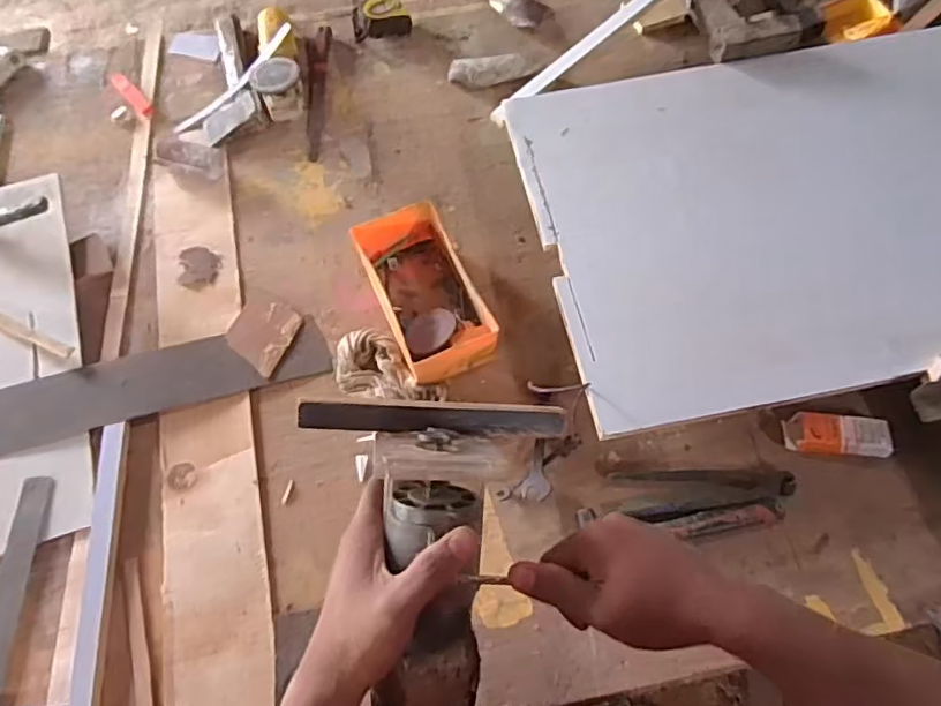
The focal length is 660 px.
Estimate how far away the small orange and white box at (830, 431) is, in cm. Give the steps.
Edges: (782, 430), (892, 438)
Physical size ≈ 13.7 cm
Size in pixels = √((892 - 782)² + (438 - 430)²) = 110 px
Depth = focal length × physical size / size in pixels = 660 × 13.7 / 110 = 82.2 cm
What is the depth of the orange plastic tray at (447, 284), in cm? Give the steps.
Edges: (390, 212), (463, 373)
Physical size ≈ 24.6 cm
Size in pixels = √((463 - 390)² + (373 - 212)²) = 177 px
Depth = focal length × physical size / size in pixels = 660 × 24.6 / 177 = 91.7 cm
